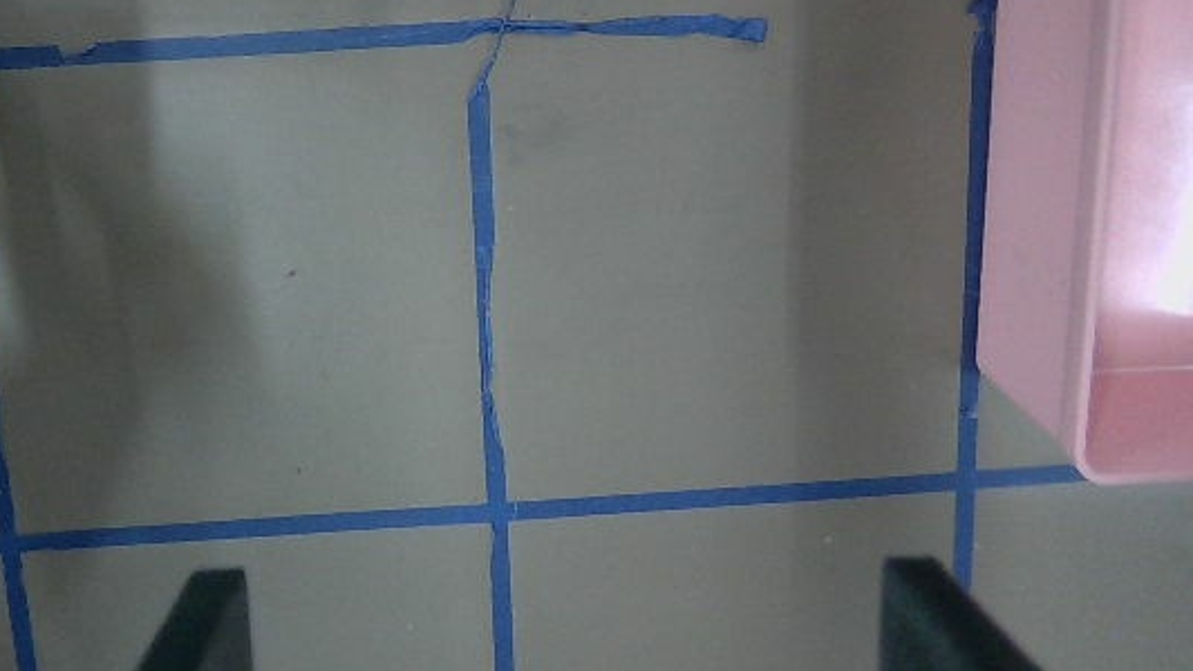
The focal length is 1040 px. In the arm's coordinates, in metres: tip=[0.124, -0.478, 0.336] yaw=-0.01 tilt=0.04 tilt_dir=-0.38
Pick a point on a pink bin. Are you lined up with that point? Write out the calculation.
Pink bin: at (1086, 312)
Going straight down, the gripper lands at: (488, 253)
Offset right in the image ≈ 0.228 m
Offset up in the image ≈ -0.014 m
Image right, in the arm's axes = (cos(yaw), sin(yaw)) = (cos(-0.01), sin(-0.01)) = (1.000, -0.010)
Image up, in the arm's axes = (-sin(yaw), cos(yaw)) = (0.010, 1.000)
Move = offset right * image right + offset up * image up = 0.228 * (1.000, -0.010) + (-0.014) * (0.010, 1.000) = (0.228, -0.016) m
Goal = tip + move = (0.124, -0.478) + (0.228, -0.016) = (0.352, -0.494) m
Length of the move = sqrt(0.228^2 + (-0.016)^2) = 0.229 m
Lined up (within 0.02 m)? 0.229 >= 0.02, so no
